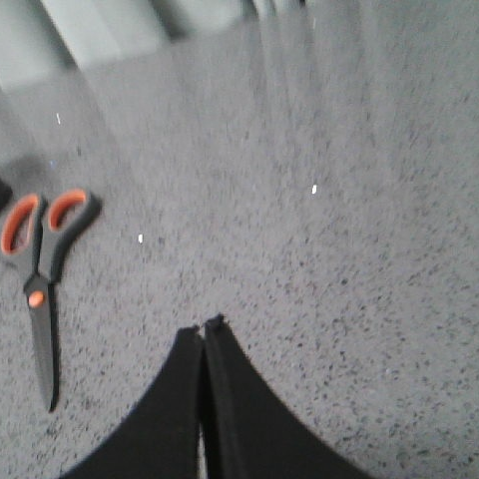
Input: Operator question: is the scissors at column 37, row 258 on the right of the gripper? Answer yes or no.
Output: no
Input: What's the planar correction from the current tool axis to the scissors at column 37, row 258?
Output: It's 116mm left and 70mm down.
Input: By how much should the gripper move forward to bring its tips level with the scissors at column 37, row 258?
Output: 219mm along the approach axis.
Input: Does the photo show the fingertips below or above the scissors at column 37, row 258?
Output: In the photo, the fingertips are below the scissors at column 37, row 258.
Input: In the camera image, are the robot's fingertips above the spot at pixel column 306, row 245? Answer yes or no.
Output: No.
